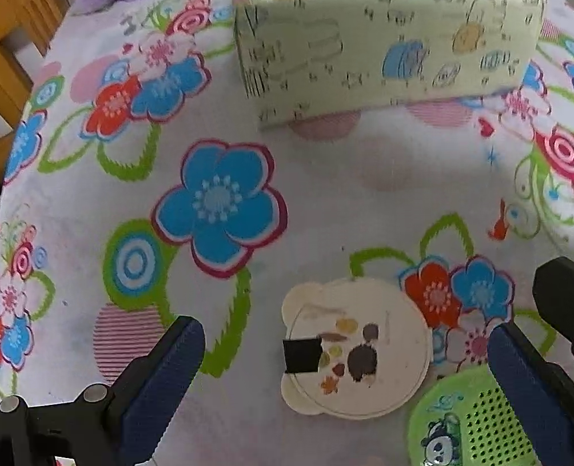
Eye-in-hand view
Q: Could you estimate how far the spot at pixel column 309, row 257 is from the camera in centimetres? Roughly is fine.
A: Looks like 20 centimetres.
Q: Is the spot at pixel column 522, row 343 in front of the spot at pixel column 511, row 51, as seen from the camera?
A: yes
Q: Distance of the spot at pixel column 522, row 343 relative to the cream bear-shaped disc at column 358, row 365 in centimetres? Roughly is fine.
A: About 9 centimetres, straight-line.
Q: Camera-to-pale patterned box at column 375, row 51 range in centimetres? Roughly is fine.
A: It's about 18 centimetres away.
Q: I'd like the distance from the camera to the cream bear-shaped disc at column 358, row 365. I need it in centimetres. Roughly is fine.
A: Estimated at 16 centimetres.
Q: What depth does the camera see the spot at pixel column 84, row 208 at in centimetres? Roughly is fine.
A: Its depth is about 23 centimetres.
